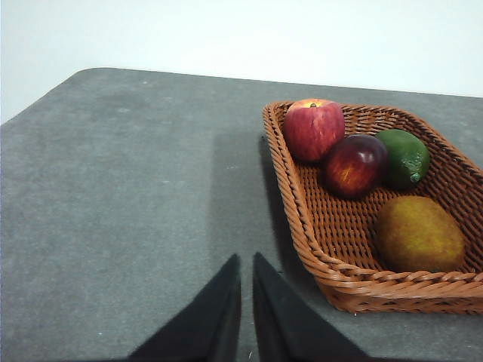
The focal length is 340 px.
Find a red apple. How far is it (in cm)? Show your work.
Pixel: (313, 128)
Edges: (313, 99), (313, 161)
Size in the image = 161 − 99 = 62 px
Physical size ≈ 7.1 cm
Depth = focal length × physical size ÷ size in the image = 340 × 7.1 ÷ 62 = 38.9 cm
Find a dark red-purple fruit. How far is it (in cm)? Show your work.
Pixel: (355, 166)
Edges: (330, 190), (380, 141)
Size in the image = √((380 − 330)² + (190 − 141)²) = 70 px
Physical size ≈ 6.7 cm
Depth = focal length × physical size ÷ size in the image = 340 × 6.7 ÷ 70 = 32.5 cm
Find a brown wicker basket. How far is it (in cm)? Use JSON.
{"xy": [307, 225], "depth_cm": 22.6}
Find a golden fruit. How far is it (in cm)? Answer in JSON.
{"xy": [419, 233], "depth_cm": 24.8}
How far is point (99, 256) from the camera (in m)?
0.269
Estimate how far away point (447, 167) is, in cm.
34.5
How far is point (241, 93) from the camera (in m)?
0.631
